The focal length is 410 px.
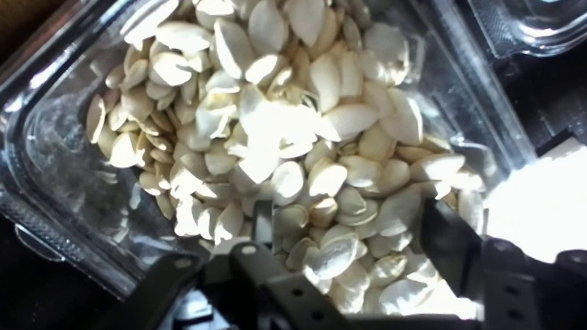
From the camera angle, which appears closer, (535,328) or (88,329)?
(535,328)

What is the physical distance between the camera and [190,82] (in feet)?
0.46

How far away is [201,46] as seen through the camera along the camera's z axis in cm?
13.6

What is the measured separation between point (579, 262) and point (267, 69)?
10.7 centimetres

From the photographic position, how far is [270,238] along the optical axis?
0.459 ft

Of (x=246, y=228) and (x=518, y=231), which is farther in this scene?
(x=518, y=231)

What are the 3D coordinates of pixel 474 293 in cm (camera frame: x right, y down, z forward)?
(5.7, 4.0, 13.2)

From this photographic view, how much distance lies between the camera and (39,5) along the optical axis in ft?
0.54

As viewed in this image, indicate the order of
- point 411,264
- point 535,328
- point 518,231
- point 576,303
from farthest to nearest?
point 518,231
point 411,264
point 576,303
point 535,328

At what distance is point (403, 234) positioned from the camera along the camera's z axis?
6.43 inches

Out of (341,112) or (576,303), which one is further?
(341,112)

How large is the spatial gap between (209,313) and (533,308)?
3.12 inches

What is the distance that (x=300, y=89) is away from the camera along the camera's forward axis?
14.1 cm

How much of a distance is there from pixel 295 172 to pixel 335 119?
24mm

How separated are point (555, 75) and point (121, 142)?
19.7 cm

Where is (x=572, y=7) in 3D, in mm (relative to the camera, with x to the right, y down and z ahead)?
(122, -69, 190)

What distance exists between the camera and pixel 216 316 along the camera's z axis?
11.5 cm

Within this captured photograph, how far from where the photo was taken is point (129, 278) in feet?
0.55

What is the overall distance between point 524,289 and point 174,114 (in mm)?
117

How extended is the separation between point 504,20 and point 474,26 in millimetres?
14

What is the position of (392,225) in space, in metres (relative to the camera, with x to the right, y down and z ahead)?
(0.038, 0.024, 0.161)

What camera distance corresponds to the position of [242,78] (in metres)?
0.14

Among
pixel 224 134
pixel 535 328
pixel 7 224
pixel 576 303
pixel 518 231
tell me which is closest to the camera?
pixel 535 328
